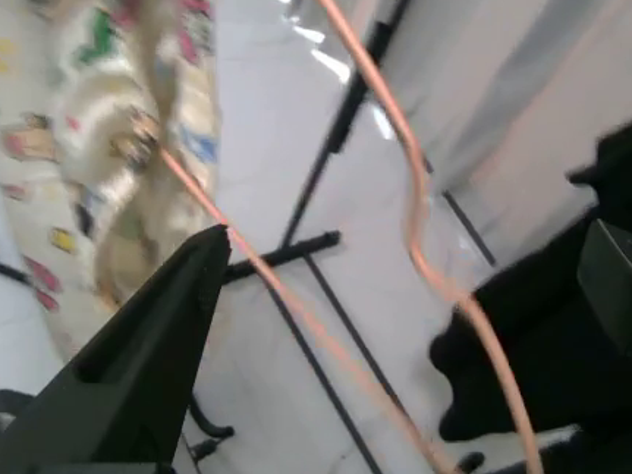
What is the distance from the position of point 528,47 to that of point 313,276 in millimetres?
897

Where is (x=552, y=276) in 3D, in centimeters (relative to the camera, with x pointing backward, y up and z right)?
(-66.6, -5.9, 35.1)

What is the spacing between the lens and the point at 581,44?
1196 mm

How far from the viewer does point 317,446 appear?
1110 mm

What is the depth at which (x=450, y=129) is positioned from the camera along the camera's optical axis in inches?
64.34

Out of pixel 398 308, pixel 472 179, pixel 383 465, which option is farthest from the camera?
pixel 472 179

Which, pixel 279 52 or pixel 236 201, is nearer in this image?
pixel 236 201

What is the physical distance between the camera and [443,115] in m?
1.65

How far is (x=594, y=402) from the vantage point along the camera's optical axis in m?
0.51

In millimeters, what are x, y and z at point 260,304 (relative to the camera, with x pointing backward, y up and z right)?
(-1275, -180, -143)

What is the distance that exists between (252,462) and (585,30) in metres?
1.35

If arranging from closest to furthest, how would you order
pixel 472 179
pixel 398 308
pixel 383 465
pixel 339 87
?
pixel 383 465
pixel 398 308
pixel 472 179
pixel 339 87

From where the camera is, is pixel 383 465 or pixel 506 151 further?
pixel 506 151

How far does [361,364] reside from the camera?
1249 millimetres

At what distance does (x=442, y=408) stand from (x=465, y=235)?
640 mm

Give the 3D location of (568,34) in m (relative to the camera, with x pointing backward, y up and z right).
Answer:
(-1.211, 0.547, 0.680)

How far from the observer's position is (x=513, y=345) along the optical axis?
70.1 centimetres

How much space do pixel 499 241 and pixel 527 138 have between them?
0.35 m

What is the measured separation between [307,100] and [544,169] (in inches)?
34.75

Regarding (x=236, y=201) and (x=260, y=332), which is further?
(x=236, y=201)

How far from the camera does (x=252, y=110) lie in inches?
65.81

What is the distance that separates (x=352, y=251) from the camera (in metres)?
1.46

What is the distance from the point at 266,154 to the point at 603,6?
1.04m
